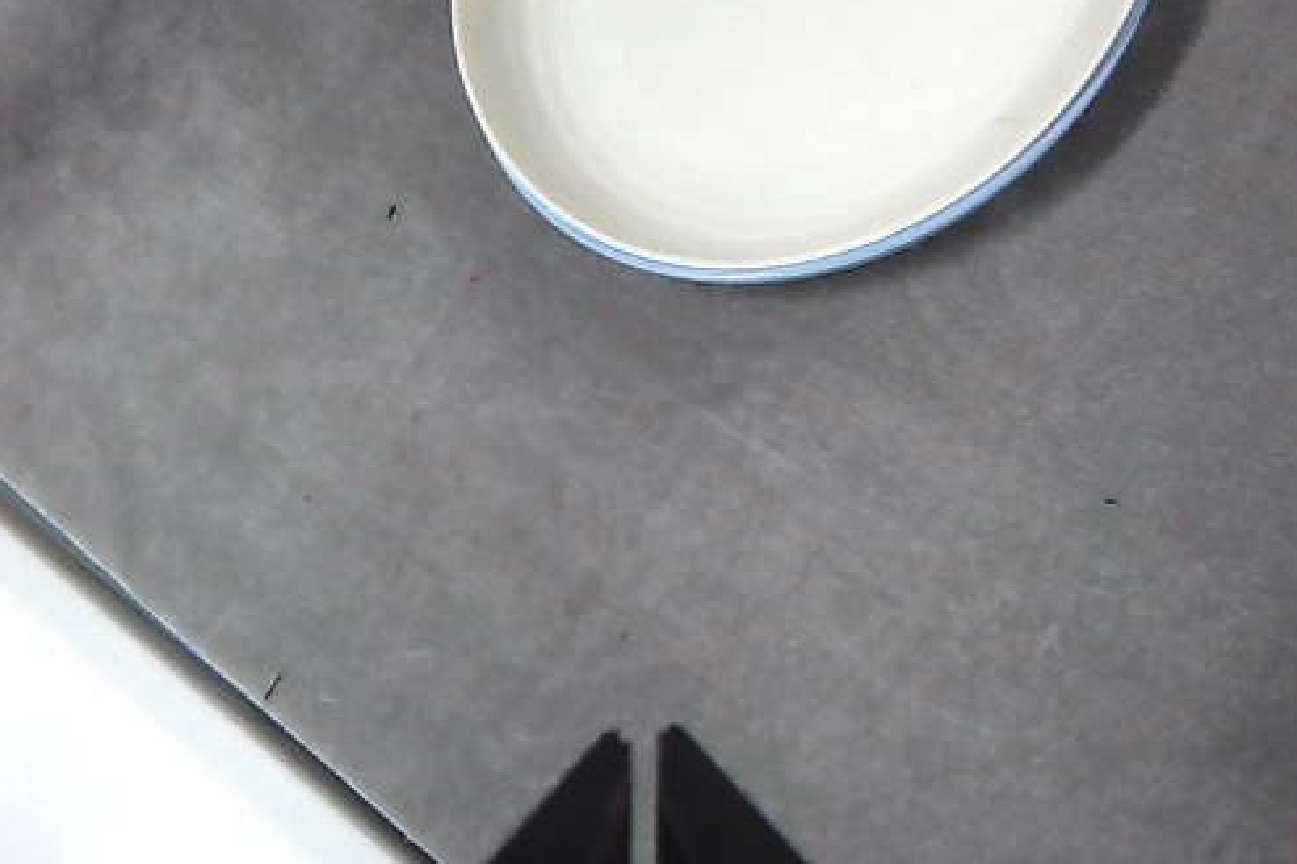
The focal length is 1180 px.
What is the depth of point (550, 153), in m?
0.360
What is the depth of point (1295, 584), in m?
0.273
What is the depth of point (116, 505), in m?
0.402
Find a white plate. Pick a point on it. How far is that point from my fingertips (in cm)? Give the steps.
Where the fingertips would meet: at (647, 769), depth ≈ 12.3 cm
White plate: at (749, 69), depth ≈ 35.4 cm
Ahead = object depth - fingertip depth = 35.4 - 12.3 = 23.1 cm
Right of the fingertips ≈ 3.2 cm
Down from the fingertips ≈ -15.4 cm
Distance = √(ahead² + right² + down²) = √(23.1² + 3.2² + (-15.4)²) = 27.9 cm
